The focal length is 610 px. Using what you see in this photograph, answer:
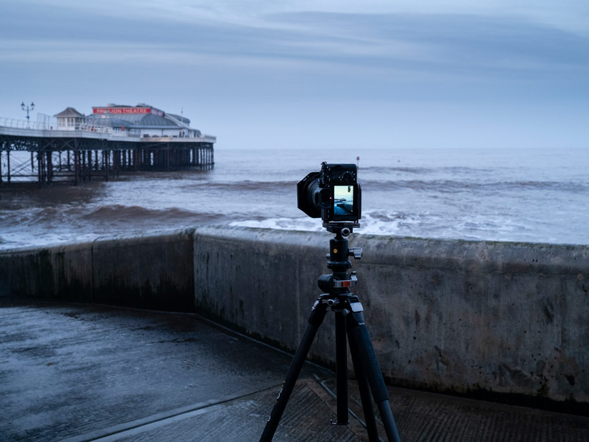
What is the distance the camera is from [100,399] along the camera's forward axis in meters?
3.10

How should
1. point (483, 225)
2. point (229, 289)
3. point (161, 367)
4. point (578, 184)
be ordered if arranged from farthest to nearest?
point (578, 184), point (483, 225), point (229, 289), point (161, 367)

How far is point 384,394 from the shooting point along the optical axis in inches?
77.1

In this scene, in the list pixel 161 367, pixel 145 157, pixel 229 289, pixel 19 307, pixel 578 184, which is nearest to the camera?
pixel 161 367

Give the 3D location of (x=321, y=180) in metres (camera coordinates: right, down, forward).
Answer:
(0.10, -0.14, 2.13)

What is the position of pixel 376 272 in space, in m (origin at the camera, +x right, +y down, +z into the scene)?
(0.44, 0.27, 3.24)

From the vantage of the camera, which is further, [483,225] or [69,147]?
[69,147]

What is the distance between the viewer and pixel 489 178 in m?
56.2

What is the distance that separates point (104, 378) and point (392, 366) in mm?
1605

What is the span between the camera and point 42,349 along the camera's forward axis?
158 inches

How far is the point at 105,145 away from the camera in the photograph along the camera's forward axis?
57.3m

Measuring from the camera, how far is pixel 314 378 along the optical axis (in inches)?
131

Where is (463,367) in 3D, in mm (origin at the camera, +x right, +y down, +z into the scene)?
(847, 734, 3029)

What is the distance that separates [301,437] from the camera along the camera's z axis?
2631 millimetres

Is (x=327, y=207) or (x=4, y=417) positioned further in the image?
(x=4, y=417)

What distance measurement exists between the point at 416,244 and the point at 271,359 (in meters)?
1.19

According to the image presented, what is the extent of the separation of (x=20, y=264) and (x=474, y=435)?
5.37 meters

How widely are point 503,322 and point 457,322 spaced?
22 cm

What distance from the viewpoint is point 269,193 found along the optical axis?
4422 cm

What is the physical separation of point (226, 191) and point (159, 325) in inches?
1652

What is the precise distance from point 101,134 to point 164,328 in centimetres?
5261

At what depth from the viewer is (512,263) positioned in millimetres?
2904

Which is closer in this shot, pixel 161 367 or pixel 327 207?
pixel 327 207
